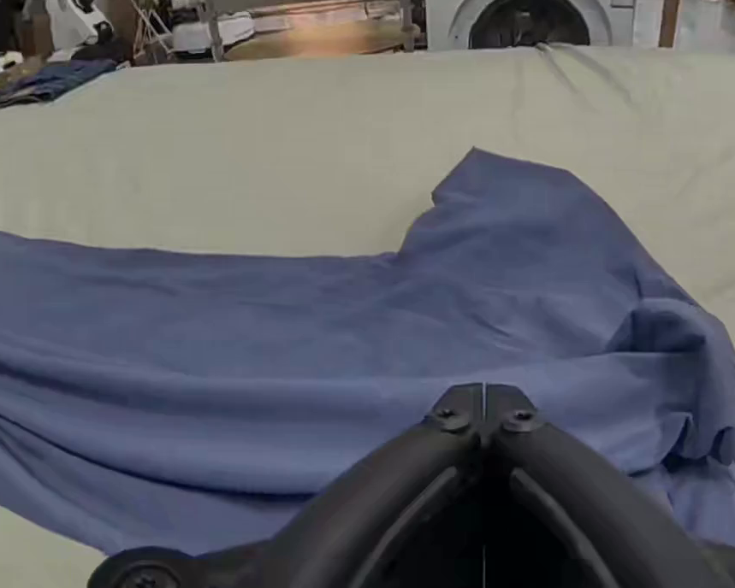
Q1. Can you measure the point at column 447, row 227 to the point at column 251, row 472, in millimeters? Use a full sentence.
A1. distance from the point at column 447, row 227 to the point at column 251, row 472 is roughly 193 millimeters

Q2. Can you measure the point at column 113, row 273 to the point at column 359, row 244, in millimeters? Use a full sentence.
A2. distance from the point at column 113, row 273 to the point at column 359, row 244 is roughly 206 millimeters

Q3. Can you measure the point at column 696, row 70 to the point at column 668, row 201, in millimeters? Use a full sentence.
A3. distance from the point at column 696, row 70 to the point at column 668, row 201 is roughly 473 millimeters

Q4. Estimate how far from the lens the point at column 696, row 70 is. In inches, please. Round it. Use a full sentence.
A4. The z-distance from the camera to the point at column 696, row 70 is 24 inches.

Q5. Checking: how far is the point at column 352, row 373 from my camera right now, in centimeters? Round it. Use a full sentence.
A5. The estimated depth of the point at column 352, row 373 from the camera is 27 centimeters.

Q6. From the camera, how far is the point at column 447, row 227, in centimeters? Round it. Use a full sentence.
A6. Looking through the camera, the point at column 447, row 227 is about 32 centimeters away.

